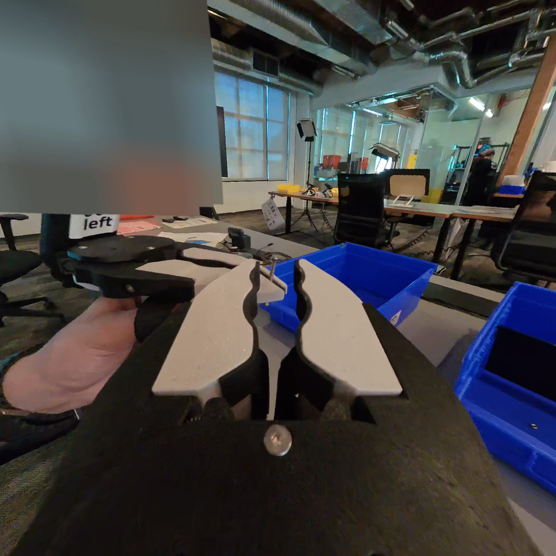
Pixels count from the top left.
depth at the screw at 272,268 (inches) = 6.4
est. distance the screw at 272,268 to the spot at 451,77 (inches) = 247.9
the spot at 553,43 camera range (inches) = 120.7
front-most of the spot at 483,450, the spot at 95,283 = spot at 483,450
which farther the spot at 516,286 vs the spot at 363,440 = spot at 516,286
